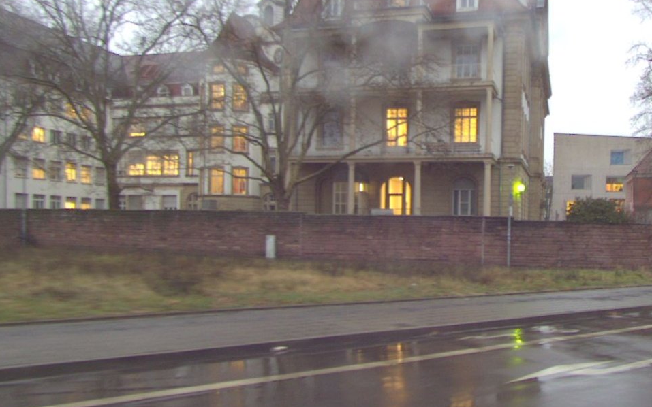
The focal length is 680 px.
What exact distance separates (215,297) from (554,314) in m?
6.90

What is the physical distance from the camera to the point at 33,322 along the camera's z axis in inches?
417

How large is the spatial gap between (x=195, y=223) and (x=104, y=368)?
29.2 meters

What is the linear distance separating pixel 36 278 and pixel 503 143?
114 feet

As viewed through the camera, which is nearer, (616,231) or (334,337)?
(334,337)

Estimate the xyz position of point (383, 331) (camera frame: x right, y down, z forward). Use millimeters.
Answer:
(944, 1998, 10892)

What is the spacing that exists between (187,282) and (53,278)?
9.63ft

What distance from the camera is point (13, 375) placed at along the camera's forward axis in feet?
25.5

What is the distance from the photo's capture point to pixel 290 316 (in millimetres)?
11891

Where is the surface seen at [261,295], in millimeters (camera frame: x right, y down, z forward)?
(-1306, 1842, 14066)

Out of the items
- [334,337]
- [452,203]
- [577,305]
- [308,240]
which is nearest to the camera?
[334,337]

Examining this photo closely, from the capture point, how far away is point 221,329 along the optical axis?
10.4 metres

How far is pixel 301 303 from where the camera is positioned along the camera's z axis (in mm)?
13363

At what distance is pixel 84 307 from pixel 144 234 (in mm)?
27598

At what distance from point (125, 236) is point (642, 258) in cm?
2749

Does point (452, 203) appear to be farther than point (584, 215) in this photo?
Yes

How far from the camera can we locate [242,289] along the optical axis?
14.5m

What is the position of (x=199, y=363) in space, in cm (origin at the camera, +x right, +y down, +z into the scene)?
(-158, 194, 857)

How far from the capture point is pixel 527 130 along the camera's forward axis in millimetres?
50789

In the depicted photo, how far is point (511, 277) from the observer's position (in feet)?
65.0

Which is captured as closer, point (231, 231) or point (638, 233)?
point (638, 233)

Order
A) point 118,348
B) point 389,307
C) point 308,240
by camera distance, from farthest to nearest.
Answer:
1. point 308,240
2. point 389,307
3. point 118,348

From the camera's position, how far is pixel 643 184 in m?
67.2
